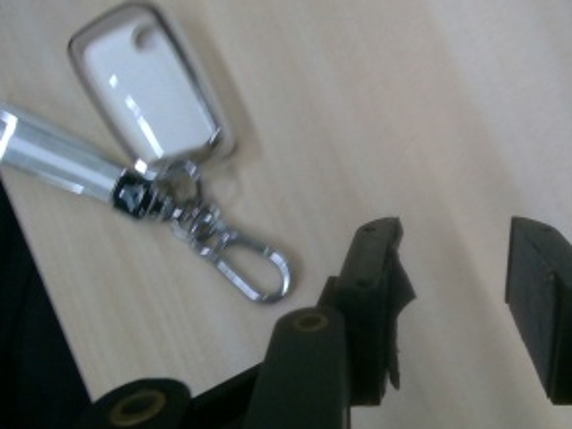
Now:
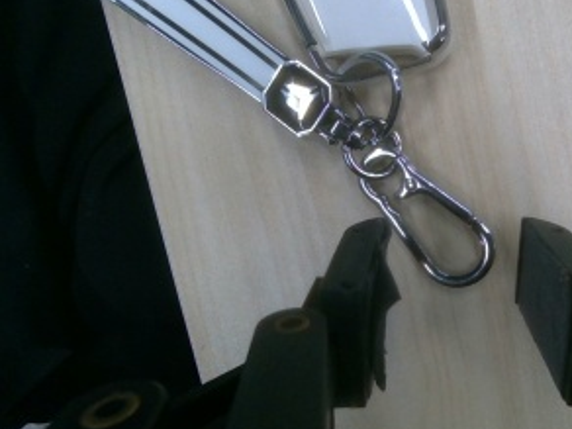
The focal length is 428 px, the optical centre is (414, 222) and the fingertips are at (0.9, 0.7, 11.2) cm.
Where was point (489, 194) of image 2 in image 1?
[286, 233]
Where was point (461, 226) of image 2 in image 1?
[272, 260]
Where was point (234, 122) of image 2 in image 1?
[101, 222]
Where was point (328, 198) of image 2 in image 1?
[176, 262]
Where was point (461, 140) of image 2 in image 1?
[258, 200]
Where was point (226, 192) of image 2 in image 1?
[103, 274]
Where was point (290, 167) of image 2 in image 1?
[146, 246]
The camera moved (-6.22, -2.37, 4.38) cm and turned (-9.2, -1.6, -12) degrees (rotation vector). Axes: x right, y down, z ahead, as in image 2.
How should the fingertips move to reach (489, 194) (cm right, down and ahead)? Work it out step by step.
In image 1: (286, 233)
Lens distortion: small
Corrected for the turn = (286, 233) rotated by (9.2, 1.6, 12) degrees = (305, 139)
Disparity in x = 305 − 489 = -184 px
Pixels from centre = 305 − 414 = -109 px
Depth = (focal length × move right − pixels from centre × move ahead) / disparity = (428 × (-6.22) − (-109) × 4.38) / (-184) = (-2662.16 − (-477.42)) / (-184) = -2184.74 / (-184) = 11.9 cm
Right of the camera = (x − centre x) × depth / focal length = (489 − 414) × 11.9 / 428 = 2.1 cm
Down from the camera = (y − centre y) × depth / focal length = (194 − 222) × 11.9 / 428 = -0.8 cm
From the fingertips = (right, down, depth) − fingertips = (2.1, -0.8, 11.9) − (0.9, 0.7, 11.2) = (1.2, -1.5, 0.7) cm
Would closing now pinch that exact spot? maybe
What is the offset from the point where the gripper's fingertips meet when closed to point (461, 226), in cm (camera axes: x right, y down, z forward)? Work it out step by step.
In image 1: (272, 260)
Lens distortion: small
Corrected for the turn = (272, 260) rotated by (9.2, 1.6, 12) degrees = (287, 163)
Disparity in x = 287 − 461 = -174 px
Pixels from centre = 287 − 414 = -127 px
Depth = (focal length × move right − pixels from centre × move ahead) / disparity = (428 × (-6.22) − (-127) × 4.38) / (-174) = (-2662.16 − (-556.26)) / (-174) = -2105.9 / (-174) = 12.1 cm
Right of the camera = (x − centre x) × depth / focal length = (461 − 414) × 12.1 / 428 = 1.3 cm
Down from the camera = (y − centre y) × depth / focal length = (226 − 222) × 12.1 / 428 = 0.1 cm
From the fingertips = (right, down, depth) − fingertips = (1.3, 0.1, 12.1) − (0.9, 0.7, 11.2) = (0.4, -0.6, 0.9) cm
Would closing now pinch that exact spot? maybe
